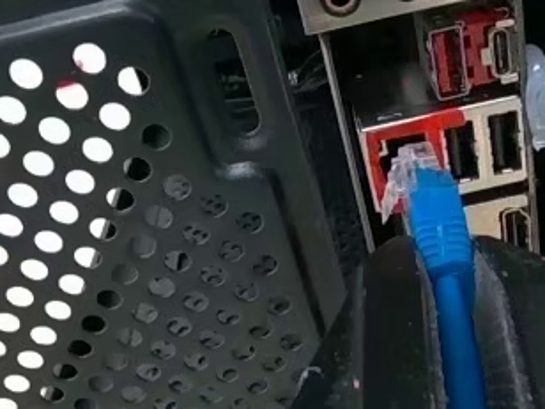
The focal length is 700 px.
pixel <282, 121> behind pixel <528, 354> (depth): 0.05 m.
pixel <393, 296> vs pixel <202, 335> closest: Pixel <393, 296>.
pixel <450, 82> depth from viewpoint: 0.12 m.
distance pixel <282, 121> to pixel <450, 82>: 0.03 m.
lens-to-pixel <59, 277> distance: 0.13 m.
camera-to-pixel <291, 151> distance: 0.12 m.
